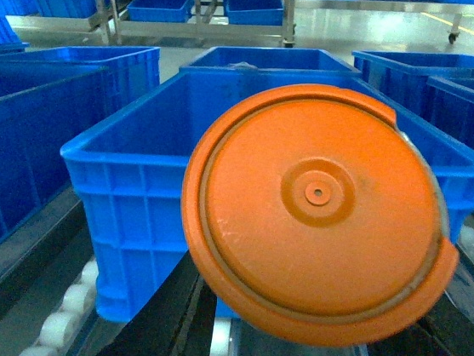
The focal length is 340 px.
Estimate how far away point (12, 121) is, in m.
0.414
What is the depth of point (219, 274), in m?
0.063
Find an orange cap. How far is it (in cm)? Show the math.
Pixel: (315, 210)
Endpoints: (242, 102), (386, 336)
Apparent size = sqrt((386 - 242)^2 + (336 - 102)^2) = 275 px
Real size: about 5.0 cm
Depth = focal length * real size / apparent size = 340 * 5.0 / 275 = 6.2 cm
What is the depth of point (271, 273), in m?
0.063
